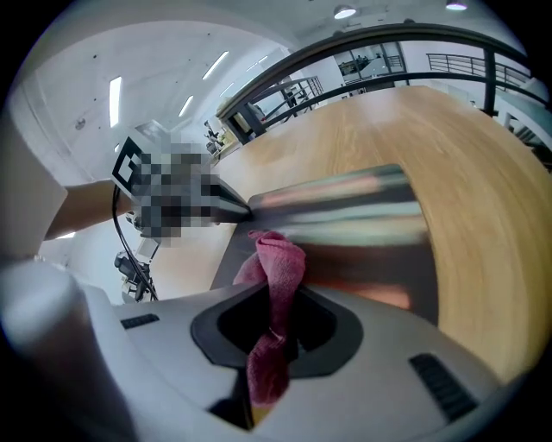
farthest of the spot at pixel (342, 186) and the spot at pixel (259, 118) = The spot at pixel (259, 118)
pink cloth pixel = (279, 268)
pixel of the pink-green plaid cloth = Not in frame
far object the spot at pixel (274, 179) vs the spot at pixel (357, 283) = The spot at pixel (274, 179)
